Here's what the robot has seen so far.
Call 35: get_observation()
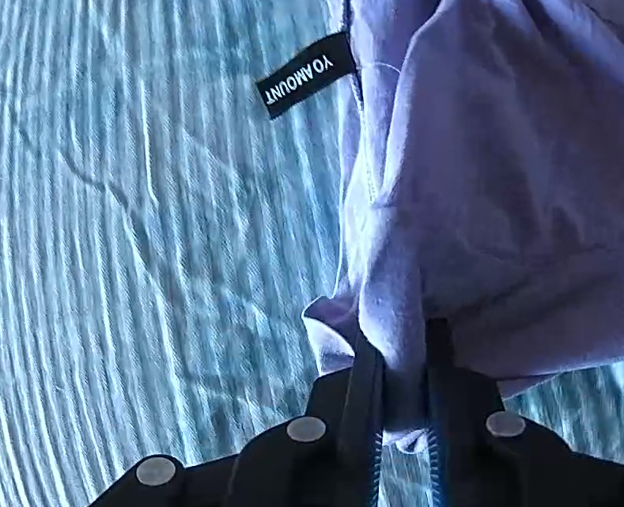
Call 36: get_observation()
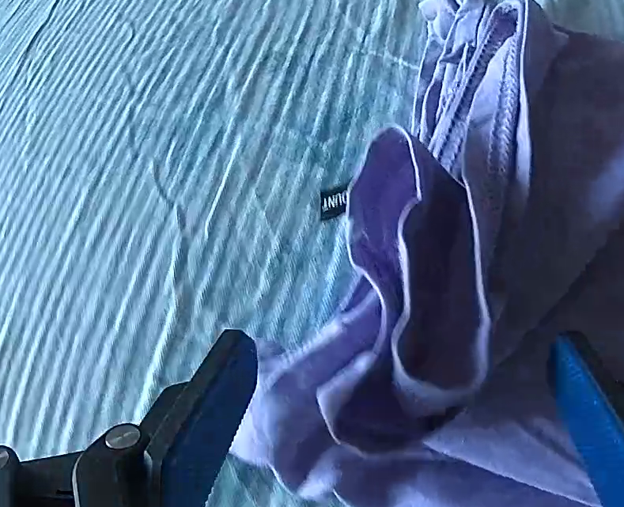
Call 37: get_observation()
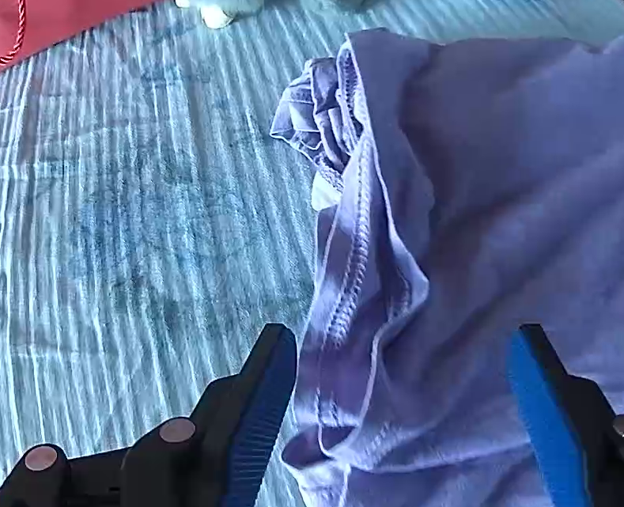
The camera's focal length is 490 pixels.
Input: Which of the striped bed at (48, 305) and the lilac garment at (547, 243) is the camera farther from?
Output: the striped bed
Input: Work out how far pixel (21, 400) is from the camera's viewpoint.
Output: roughly 214 mm
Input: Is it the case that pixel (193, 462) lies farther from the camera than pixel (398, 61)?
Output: no
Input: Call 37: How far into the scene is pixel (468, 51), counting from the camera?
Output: roughly 180 mm
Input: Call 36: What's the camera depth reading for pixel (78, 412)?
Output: roughly 183 mm
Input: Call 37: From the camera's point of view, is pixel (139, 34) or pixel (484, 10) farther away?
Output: pixel (139, 34)
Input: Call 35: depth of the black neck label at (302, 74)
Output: roughly 163 mm
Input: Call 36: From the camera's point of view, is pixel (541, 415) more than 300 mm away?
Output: no
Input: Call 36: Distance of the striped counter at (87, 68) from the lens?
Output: roughly 277 mm
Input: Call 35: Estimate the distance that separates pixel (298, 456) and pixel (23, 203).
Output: roughly 174 mm
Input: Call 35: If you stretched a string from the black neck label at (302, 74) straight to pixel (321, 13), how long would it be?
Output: roughly 32 mm
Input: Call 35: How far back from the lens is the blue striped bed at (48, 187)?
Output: roughly 184 mm
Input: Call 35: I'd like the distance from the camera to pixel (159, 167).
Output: roughly 177 mm
